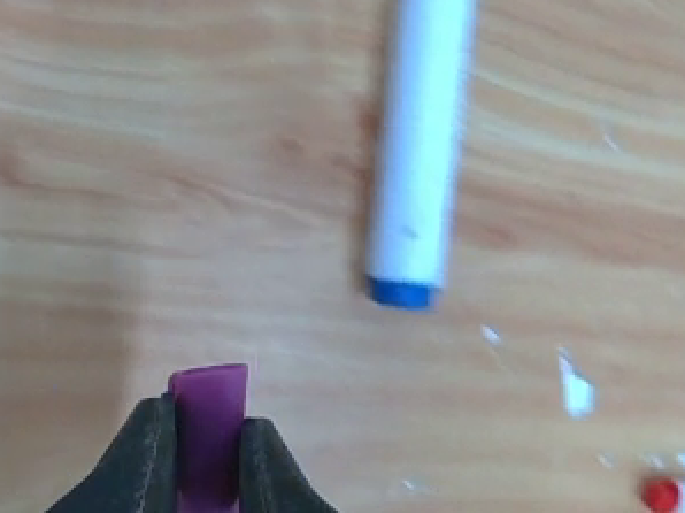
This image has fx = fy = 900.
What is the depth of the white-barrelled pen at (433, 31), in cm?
18.9
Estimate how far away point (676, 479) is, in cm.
23.0
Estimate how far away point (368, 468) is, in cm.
20.7
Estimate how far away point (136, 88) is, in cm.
18.3
